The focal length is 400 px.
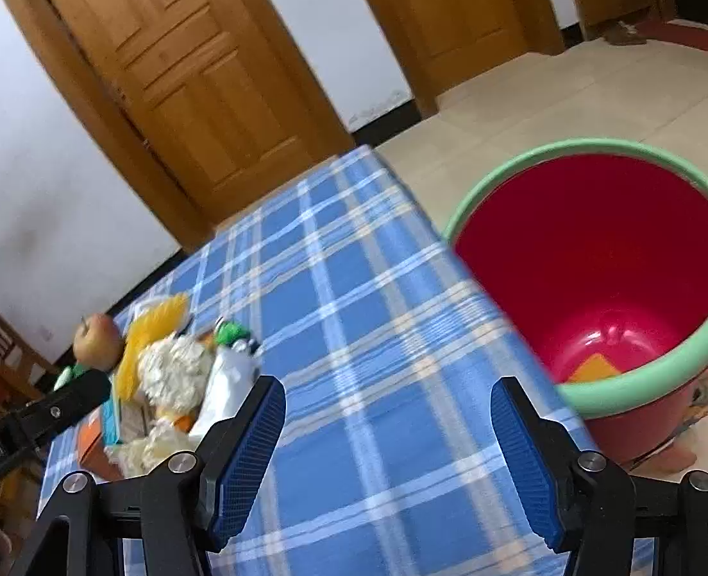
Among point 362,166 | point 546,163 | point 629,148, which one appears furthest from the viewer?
point 362,166

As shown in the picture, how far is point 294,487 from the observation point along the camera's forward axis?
20.0 centimetres

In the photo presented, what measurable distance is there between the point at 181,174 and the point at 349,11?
1.170 meters

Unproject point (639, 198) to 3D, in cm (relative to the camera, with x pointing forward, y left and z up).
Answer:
(27.6, -24.9, 7.9)

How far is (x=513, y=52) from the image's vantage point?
72.87 inches

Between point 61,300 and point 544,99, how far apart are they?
2623 millimetres

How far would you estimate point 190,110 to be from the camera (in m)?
1.711

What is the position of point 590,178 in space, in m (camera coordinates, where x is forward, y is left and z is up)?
(0.300, -0.211, 0.099)

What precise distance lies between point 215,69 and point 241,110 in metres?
0.258

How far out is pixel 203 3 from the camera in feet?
4.536

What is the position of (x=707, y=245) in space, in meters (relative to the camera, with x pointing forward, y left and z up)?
(0.208, -0.264, 0.031)

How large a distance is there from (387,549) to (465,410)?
0.079 meters

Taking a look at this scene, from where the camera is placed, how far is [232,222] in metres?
2.037

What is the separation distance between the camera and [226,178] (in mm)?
1972

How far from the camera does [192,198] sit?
2003mm

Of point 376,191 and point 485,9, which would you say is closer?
point 376,191

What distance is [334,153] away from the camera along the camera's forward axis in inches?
77.51

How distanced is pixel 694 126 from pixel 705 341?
1.361 m

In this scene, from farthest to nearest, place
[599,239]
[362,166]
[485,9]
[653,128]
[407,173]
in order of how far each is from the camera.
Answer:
[485,9], [407,173], [653,128], [362,166], [599,239]

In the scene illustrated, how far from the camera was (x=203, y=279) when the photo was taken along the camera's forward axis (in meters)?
0.434

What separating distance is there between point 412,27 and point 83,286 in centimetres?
217.9

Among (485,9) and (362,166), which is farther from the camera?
(485,9)

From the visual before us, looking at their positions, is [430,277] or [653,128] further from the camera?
[653,128]
